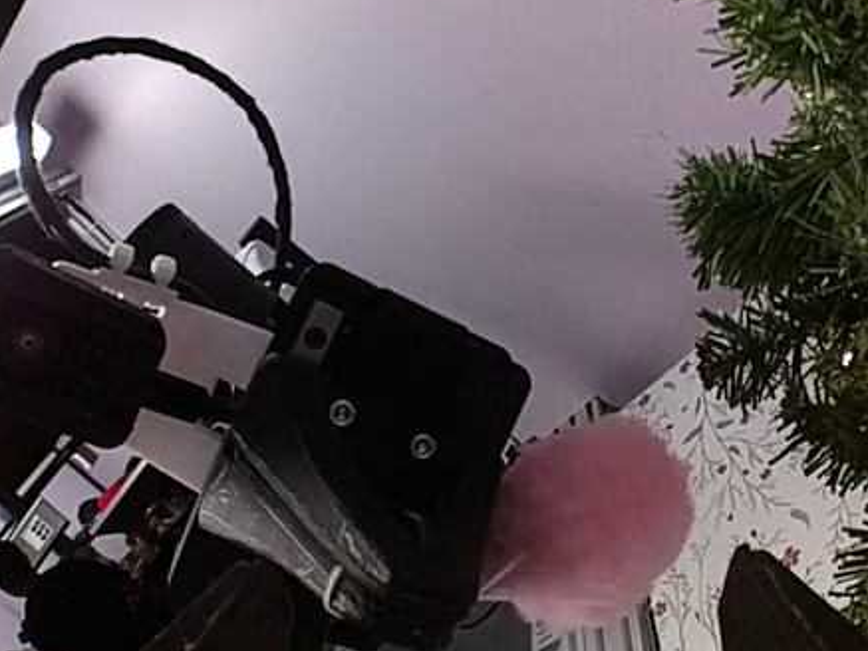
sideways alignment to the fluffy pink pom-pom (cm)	right: 2
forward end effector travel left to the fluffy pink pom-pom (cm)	5
